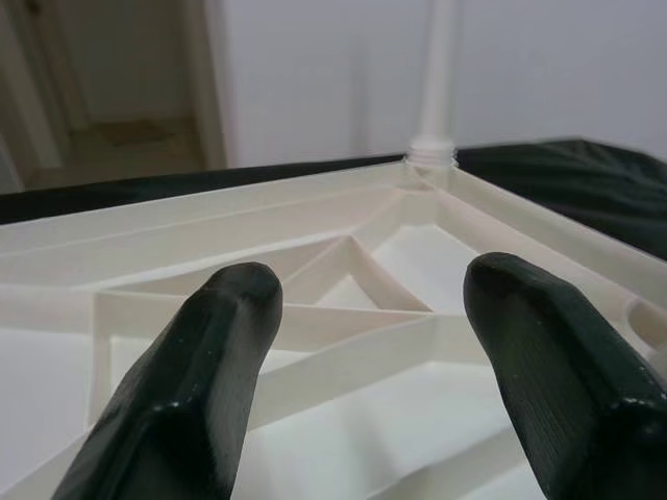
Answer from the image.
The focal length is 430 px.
Operator: how far away is the point at x=364, y=291 from the camera in this shot
Robot: 28.3cm.
Operator: For the log: distance between the point at x=548, y=439 and the point at x=559, y=285?
Robot: 2.6cm.
Operator: For my depth test, please say which of the point at x=508, y=230 and the point at x=356, y=301 is the farther object.
Robot: The point at x=508, y=230.
Operator: Depth comparison between the point at x=548, y=439 and the point at x=406, y=160: which is farther?
Robot: The point at x=406, y=160.
Operator: From this vantage point, how far off is the point at x=559, y=285?
Robot: 7.6cm.
Operator: In this picture, how far from the camera is the point at x=331, y=252?
Robot: 29.6cm.
Operator: Find the distance between the point at x=508, y=230 and the point at x=331, y=252.
Robot: 14.5cm.
